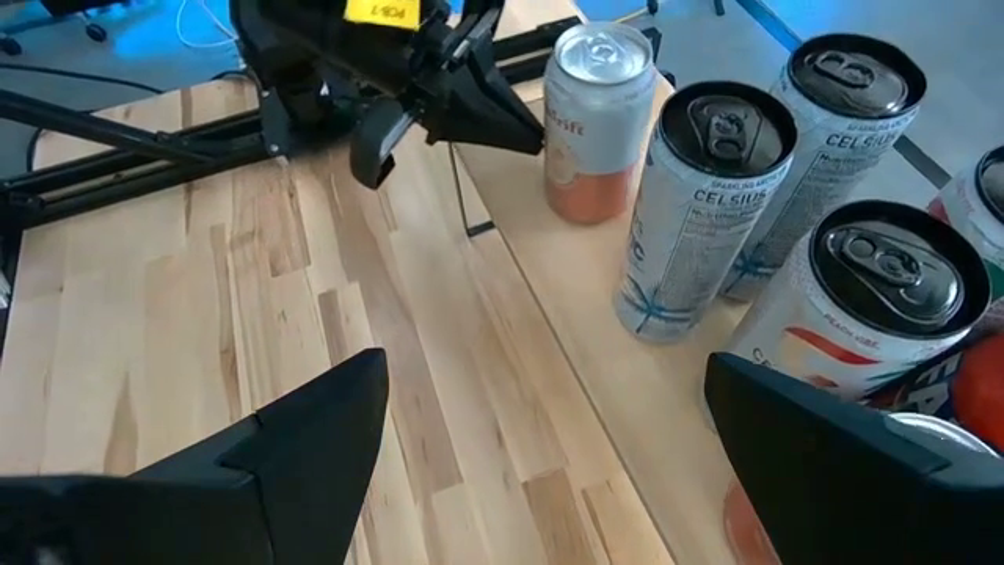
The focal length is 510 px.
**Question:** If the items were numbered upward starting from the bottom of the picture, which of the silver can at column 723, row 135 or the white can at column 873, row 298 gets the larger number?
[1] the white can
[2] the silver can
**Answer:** [2]

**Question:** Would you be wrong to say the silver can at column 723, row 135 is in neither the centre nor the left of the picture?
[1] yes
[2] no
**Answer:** [2]

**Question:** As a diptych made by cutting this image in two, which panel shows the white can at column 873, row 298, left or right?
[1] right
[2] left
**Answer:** [1]

